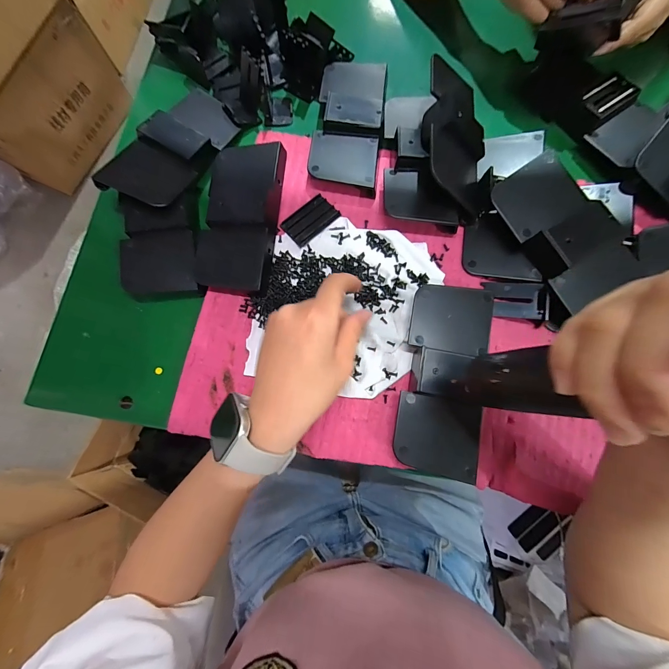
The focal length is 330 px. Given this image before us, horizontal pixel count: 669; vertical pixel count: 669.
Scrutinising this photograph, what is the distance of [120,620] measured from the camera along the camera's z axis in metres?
0.227

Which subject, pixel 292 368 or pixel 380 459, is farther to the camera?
pixel 380 459

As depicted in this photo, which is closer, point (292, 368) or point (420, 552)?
point (292, 368)

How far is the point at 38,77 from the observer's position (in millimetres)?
1007

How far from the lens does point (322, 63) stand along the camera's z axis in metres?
0.367

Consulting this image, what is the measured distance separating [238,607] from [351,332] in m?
0.382

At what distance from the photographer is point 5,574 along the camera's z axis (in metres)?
0.515

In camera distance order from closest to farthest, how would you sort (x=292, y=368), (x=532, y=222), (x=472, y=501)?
(x=292, y=368)
(x=532, y=222)
(x=472, y=501)

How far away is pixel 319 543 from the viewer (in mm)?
396

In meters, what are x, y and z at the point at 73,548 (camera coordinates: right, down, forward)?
(-0.529, 0.434, 0.661)

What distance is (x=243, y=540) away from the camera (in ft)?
1.572

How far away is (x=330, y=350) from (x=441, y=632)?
214 millimetres

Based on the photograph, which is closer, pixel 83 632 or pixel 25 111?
pixel 83 632

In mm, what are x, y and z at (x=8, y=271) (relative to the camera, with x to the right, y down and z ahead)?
(-1272, -247, 1272)

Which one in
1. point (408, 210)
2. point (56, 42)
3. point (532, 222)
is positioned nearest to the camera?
point (532, 222)

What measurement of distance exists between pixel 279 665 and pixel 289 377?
7.23 inches

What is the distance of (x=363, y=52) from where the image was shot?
39.8 centimetres

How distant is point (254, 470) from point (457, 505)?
37.5 cm

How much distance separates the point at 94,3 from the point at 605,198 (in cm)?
188.0

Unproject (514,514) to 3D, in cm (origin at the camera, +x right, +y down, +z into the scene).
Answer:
(45.9, 45.9, 83.3)

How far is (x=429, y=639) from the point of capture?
0.226 m

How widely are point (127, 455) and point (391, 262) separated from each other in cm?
100.7

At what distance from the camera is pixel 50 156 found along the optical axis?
120.6 cm
